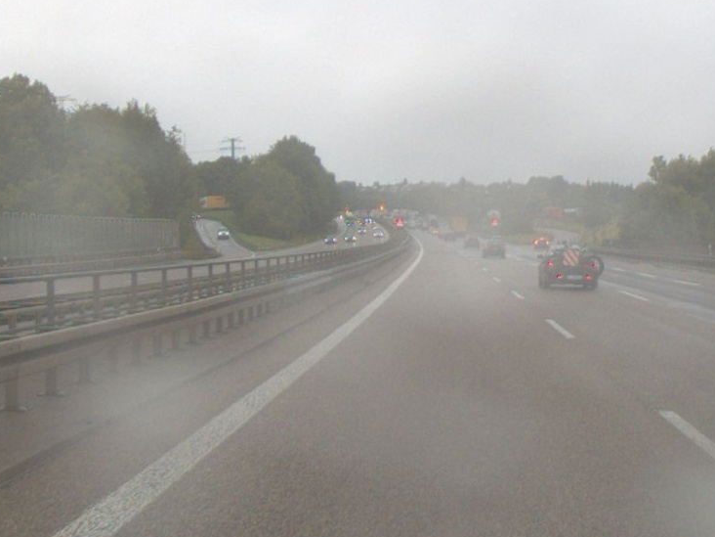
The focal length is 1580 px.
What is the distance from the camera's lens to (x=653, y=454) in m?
12.0

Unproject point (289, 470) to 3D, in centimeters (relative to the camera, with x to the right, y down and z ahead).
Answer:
(-46, 133, 1097)

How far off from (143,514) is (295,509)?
0.88m

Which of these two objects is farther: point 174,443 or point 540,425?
point 540,425

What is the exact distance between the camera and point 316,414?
48.7 feet

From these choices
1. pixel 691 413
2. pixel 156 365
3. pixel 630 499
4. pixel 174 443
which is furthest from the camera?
pixel 156 365

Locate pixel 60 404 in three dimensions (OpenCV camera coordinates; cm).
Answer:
(-274, 120, 1495)

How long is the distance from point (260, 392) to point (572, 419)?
416 cm

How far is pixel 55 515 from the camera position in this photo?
941 cm

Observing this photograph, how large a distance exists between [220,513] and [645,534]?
8.42ft

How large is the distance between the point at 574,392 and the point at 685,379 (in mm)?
2811

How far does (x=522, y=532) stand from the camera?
28.6ft

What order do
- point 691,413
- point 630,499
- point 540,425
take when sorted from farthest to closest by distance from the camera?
1. point 691,413
2. point 540,425
3. point 630,499

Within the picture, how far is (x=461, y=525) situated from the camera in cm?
889

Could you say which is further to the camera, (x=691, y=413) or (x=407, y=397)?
(x=407, y=397)

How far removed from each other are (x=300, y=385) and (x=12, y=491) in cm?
793

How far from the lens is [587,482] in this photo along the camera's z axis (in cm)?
1046

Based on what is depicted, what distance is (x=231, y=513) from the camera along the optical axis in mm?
9360

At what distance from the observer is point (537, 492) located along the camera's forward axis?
991 cm

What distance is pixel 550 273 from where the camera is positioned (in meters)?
50.8

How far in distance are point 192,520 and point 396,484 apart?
6.03 ft

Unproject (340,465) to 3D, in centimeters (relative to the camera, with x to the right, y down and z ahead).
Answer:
(-11, 133, 1132)
